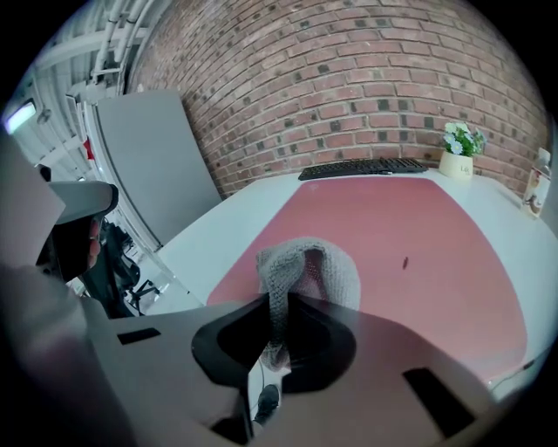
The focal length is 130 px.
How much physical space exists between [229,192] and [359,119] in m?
0.87

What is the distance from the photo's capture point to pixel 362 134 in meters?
0.39

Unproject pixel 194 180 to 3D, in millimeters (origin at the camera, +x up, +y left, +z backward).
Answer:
(279, 504, -683)

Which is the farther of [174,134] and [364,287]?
[174,134]

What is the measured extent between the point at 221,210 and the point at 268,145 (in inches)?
15.57

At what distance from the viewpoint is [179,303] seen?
1053 millimetres

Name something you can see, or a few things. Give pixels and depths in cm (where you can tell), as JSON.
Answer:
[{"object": "grey cloth", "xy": [308, 269], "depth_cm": 9.7}, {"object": "black keyboard", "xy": [363, 168], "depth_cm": 35.7}, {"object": "small bottle", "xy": [537, 188]}, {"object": "brick wall", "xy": [349, 78]}, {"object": "potted plant", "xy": [459, 147]}]

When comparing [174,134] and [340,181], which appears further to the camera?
[174,134]

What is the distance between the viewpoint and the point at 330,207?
0.26 meters

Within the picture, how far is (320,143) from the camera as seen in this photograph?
0.48m

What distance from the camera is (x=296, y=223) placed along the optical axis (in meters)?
0.24

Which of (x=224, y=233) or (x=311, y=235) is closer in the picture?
(x=311, y=235)

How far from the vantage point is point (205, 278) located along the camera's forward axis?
197 millimetres

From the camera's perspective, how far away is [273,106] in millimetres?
452

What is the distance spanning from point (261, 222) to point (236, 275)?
0.458ft

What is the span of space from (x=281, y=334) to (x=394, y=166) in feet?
1.65

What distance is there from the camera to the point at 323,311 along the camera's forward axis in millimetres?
67

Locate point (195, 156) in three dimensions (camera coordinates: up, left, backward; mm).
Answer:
(428, 509, -666)
